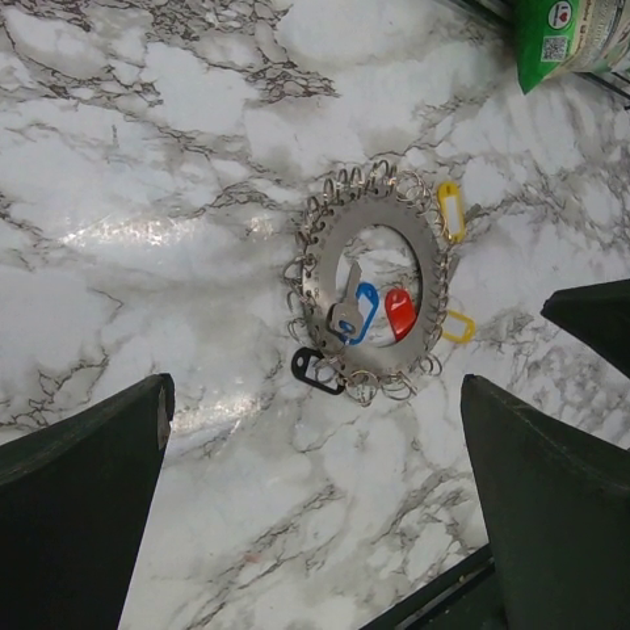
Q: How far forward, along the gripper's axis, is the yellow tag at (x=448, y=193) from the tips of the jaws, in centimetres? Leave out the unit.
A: 25.8
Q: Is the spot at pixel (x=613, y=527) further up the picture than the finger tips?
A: no
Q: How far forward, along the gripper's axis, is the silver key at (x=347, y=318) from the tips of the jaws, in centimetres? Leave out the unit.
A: 13.8
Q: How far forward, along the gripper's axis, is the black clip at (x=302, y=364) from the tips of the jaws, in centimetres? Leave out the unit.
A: 10.6
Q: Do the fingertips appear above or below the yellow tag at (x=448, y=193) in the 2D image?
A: below
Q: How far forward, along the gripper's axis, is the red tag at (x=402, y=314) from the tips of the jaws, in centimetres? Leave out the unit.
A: 16.7
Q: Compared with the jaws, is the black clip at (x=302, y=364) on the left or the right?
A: left
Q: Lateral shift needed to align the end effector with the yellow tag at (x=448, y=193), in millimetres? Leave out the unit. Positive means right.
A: 95
